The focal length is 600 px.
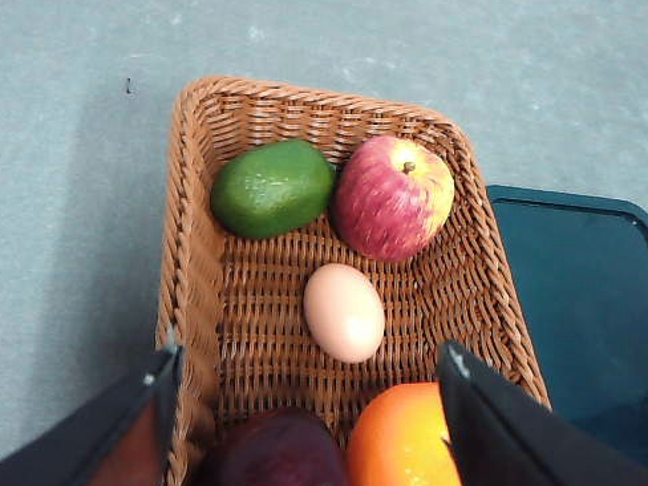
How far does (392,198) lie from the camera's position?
344 millimetres

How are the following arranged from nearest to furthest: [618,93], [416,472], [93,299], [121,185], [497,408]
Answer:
[497,408] → [416,472] → [93,299] → [121,185] → [618,93]

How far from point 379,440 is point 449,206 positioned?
0.480 feet

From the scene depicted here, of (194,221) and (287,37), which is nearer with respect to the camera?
(194,221)

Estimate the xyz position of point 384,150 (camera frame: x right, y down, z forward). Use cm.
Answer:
(3.6, -5.5, 35.8)

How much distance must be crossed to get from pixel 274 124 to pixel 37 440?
0.324 meters

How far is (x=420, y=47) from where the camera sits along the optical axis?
1.831 ft

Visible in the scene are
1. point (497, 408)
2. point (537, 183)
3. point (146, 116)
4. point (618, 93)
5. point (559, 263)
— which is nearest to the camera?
point (497, 408)

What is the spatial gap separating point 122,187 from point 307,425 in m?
0.205

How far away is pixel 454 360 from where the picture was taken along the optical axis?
0.116 m

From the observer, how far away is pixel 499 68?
57.4 centimetres

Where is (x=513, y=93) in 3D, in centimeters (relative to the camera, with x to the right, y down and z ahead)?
(17.6, -13.9, 55.9)

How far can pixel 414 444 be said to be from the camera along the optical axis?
0.916 ft

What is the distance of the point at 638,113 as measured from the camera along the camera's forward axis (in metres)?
0.598

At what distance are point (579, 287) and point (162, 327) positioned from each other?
1.018 feet

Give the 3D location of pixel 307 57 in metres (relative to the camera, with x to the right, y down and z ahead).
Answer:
(-0.014, -0.157, 0.505)

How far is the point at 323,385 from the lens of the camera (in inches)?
13.55

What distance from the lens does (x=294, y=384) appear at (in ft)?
1.111

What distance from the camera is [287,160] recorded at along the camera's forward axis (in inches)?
13.75

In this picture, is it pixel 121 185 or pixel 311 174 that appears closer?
pixel 311 174

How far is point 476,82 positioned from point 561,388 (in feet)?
0.941

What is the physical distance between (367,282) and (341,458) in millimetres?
106

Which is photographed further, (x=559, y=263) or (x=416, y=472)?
(x=559, y=263)
